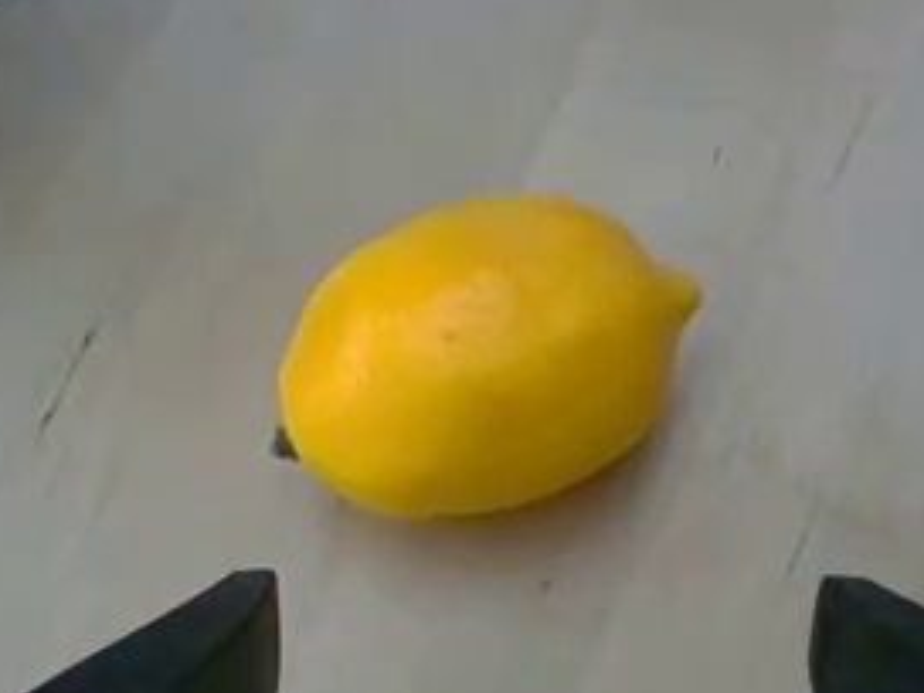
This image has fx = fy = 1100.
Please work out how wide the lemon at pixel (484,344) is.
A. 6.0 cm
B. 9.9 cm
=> A.
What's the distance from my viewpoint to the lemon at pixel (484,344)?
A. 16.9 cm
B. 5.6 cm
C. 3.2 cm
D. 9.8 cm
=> A.
